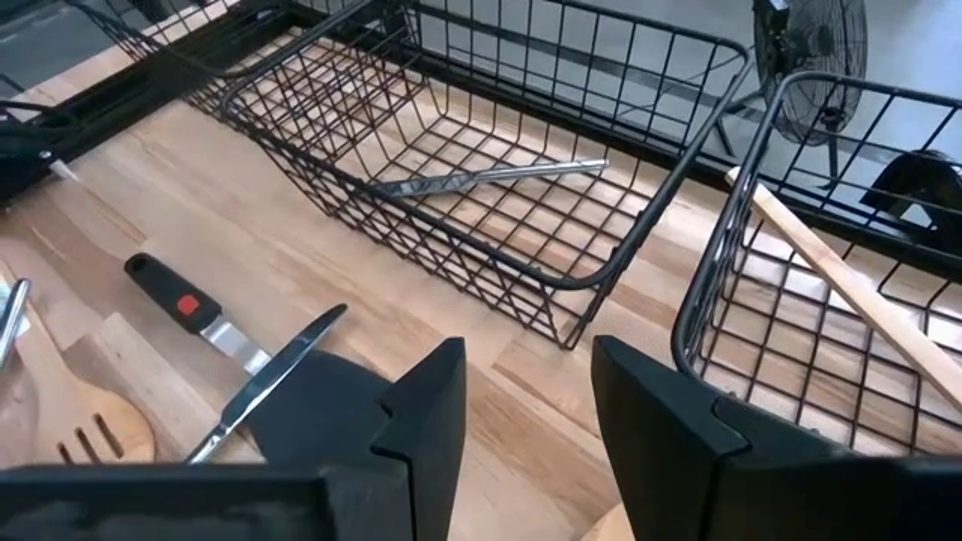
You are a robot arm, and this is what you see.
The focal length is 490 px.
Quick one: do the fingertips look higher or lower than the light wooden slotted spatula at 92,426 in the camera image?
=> Higher.
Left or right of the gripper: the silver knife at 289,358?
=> Left.
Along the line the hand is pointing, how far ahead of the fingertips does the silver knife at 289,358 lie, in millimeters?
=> 189 millimeters.
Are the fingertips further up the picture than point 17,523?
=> Yes.
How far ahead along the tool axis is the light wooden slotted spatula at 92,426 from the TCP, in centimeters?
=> 16.1 centimeters.
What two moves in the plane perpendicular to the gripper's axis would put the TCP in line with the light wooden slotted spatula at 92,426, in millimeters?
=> 270 millimeters to the left, 149 millimeters down.
